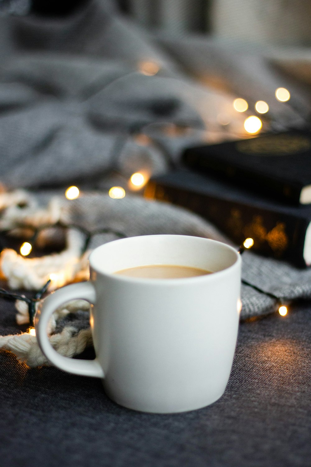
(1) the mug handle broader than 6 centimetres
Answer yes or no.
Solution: no
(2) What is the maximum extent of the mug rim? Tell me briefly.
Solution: Looks like 8.6 centimetres.
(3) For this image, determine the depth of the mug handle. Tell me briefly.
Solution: About 40.8 centimetres.
